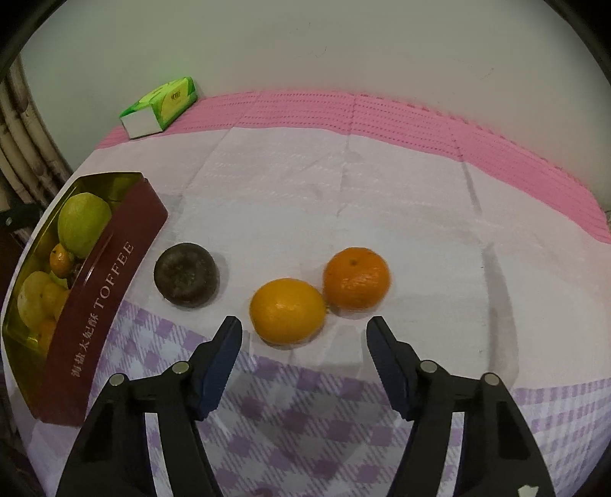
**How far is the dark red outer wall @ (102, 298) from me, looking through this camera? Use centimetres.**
Approximately 13.0 cm.

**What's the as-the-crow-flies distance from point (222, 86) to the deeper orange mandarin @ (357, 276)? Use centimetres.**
Approximately 43.7 cm.

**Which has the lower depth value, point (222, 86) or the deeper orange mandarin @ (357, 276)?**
The deeper orange mandarin @ (357, 276).

